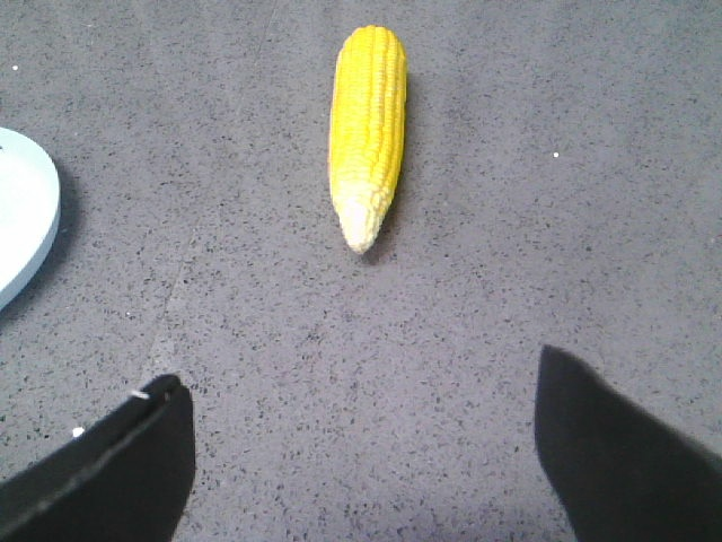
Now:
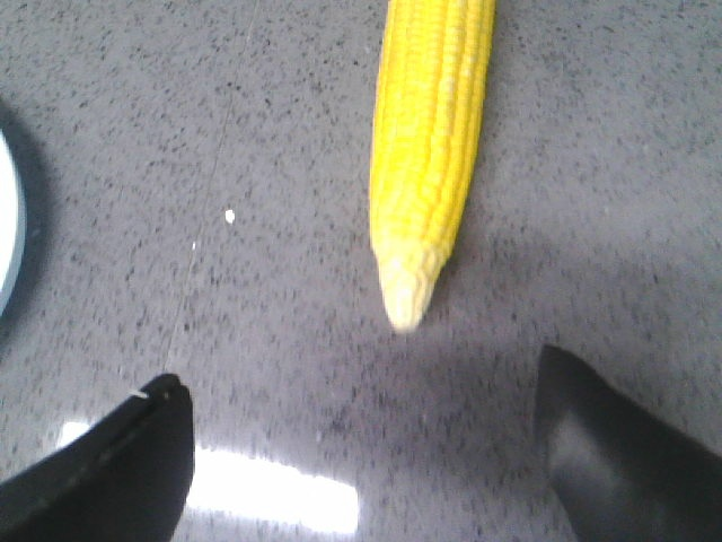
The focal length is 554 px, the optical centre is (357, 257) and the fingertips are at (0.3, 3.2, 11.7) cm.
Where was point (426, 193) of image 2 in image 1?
[369, 155]
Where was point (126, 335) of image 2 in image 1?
[135, 290]
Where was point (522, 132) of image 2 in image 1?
[437, 151]
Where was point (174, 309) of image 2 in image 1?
[175, 270]
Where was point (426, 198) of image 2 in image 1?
[369, 157]
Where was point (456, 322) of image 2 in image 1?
[402, 261]
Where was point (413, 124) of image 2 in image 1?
[356, 119]
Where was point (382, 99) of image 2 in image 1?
[334, 114]
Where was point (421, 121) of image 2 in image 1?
[361, 117]
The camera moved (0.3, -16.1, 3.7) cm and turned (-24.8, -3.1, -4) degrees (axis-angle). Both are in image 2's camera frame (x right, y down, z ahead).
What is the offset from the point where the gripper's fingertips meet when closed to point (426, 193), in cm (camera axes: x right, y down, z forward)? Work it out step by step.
Same point in image 1: (369, 155)
Lens distortion: small
With the camera's turn undone = (369, 155) rotated by (24.8, 3.1, 4) degrees = (423, -132)
Shift in y = -132 − 193 = -325 px
Pixels from centre = -132 − 257 = -389 px
Depth = (focal length × move down − pixels from centre × move ahead) ÷ shift = (554 × (-16.1) − (-389) × 3.7) ÷ (-325) = (-8919.4 − (-1439.3)) ÷ (-325) = -7480.1 ÷ (-325) = 23.0 cm
Right of the camera = (x − centre x) × depth ÷ focal length = (426 − 357) × 23.0 ÷ 554 = 2.9 cm
Down from the camera = (y − centre y) × depth ÷ focal length = (193 − 257) × 23.0 ÷ 554 = -2.7 cm
Offset = (right, down, depth) − fingertips = (2.9, -2.7, 23.0) − (0.3, 3.2, 11.7) = (2.6, -5.9, 11.3) cm
Would closing now pinch that exact spot? no
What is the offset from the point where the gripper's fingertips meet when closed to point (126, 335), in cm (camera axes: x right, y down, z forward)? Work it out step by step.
Same point in image 1: (135, 290)
Lens distortion: small
With the camera's turn undone = (135, 290) rotated by (24.8, 3.1, 4) degrees = (161, 26)
Shift in y = 26 − 335 = -309 px
Pixels from centre = 26 − 257 = -231 px
Depth = (focal length × move down − pixels from centre × move ahead) ÷ shift = (554 × (-16.1) − (-231) × 3.7) ÷ (-309) = (-8919.4 − (-854.7)) ÷ (-309) = -8064.7 ÷ (-309) = 26.1 cm
Right of the camera = (x − centre x) × depth ÷ focal length = (126 − 357) × 26.1 ÷ 554 = -10.9 cm
Down from the camera = (y − centre y) × depth ÷ focal length = (335 − 257) × 26.1 ÷ 554 = 3.7 cm
Offset = (right, down, depth) − fingertips = (-10.9, 3.7, 26.1) − (0.3, 3.2, 11.7) = (-11.2, 0.5, 14.4) cm
Would closing now pinch that exact spot? no
